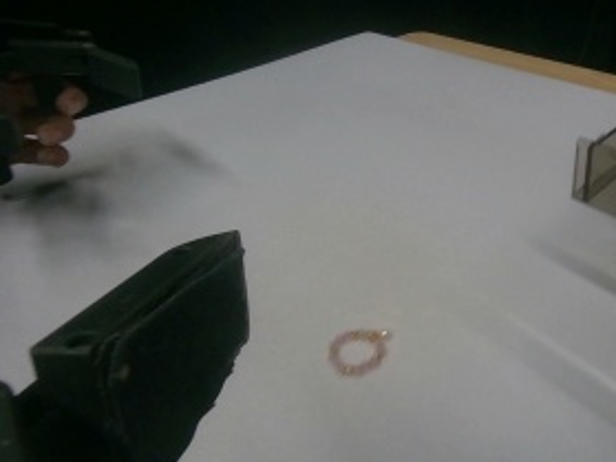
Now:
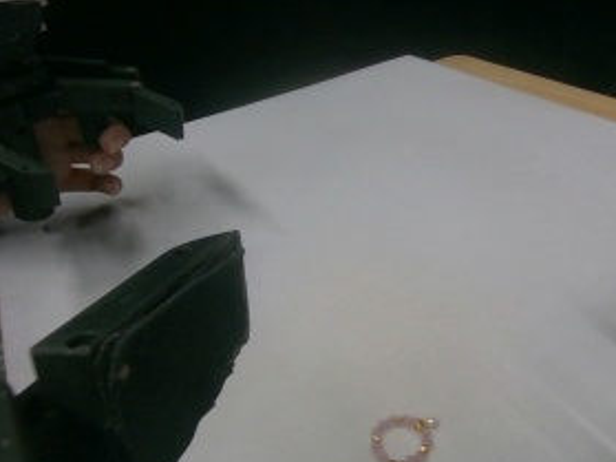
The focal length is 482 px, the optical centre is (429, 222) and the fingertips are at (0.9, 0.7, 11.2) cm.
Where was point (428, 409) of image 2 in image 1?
[382, 323]
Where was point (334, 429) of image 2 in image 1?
[293, 345]
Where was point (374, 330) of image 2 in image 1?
[331, 263]
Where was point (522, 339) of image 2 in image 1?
[469, 262]
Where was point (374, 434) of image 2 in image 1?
[331, 346]
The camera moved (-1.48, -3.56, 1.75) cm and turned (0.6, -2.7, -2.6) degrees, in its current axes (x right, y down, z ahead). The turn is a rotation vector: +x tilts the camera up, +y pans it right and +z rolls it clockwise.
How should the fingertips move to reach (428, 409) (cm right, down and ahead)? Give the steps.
In image 1: (382, 323)
Lens distortion: small
Without the rotation = (382, 323) rotated by (-0.6, 2.7, 2.6) degrees = (400, 326)
Parallax in y = 326 - 409 = -83 px
Pixels from centre = 326 - 222 = 104 px
Depth = (focal length * move down - pixels from centre * move ahead) / parallax = (482 * (-3.56) - 104 * 1.75) / (-83) = (-1715.92 - 182) / (-83) = -1897.92 / (-83) = 22.9 cm
Right of the camera = (x - centre x) * depth / focal length = (428 - 429) * 22.9 / 482 = 0.0 cm
Down from the camera = (y - centre y) * depth / focal length = (409 - 222) * 22.9 / 482 = 8.9 cm
From the fingertips = (right, down, depth) - fingertips = (0.0, 8.9, 22.9) - (0.9, 0.7, 11.2) = (-0.9, 8.2, 11.7) cm
Is that point where the fingertips would close? no
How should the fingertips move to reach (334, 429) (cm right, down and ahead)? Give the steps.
In image 1: (293, 345)
Lens distortion: small
Without the rotation = (293, 345) rotated by (-0.6, 2.7, 2.6) degrees = (311, 343)
Parallax in y = 343 - 429 = -86 px
Pixels from centre = 343 - 222 = 121 px
Depth = (focal length * move down - pixels from centre * move ahead) / parallax = (482 * (-3.56) - 121 * 1.75) / (-86) = (-1715.92 - 211.75) / (-86) = -1927.67 / (-86) = 22.4 cm
Right of the camera = (x - centre x) * depth / focal length = (334 - 429) * 22.4 / 482 = -4.4 cm
Down from the camera = (y - centre y) * depth / focal length = (429 - 222) * 22.4 / 482 = 9.6 cm
From the fingertips = (right, down, depth) - fingertips = (-4.4, 9.6, 22.4) - (0.9, 0.7, 11.2) = (-5.3, 8.9, 11.2) cm
Is that point where the fingertips would close? no
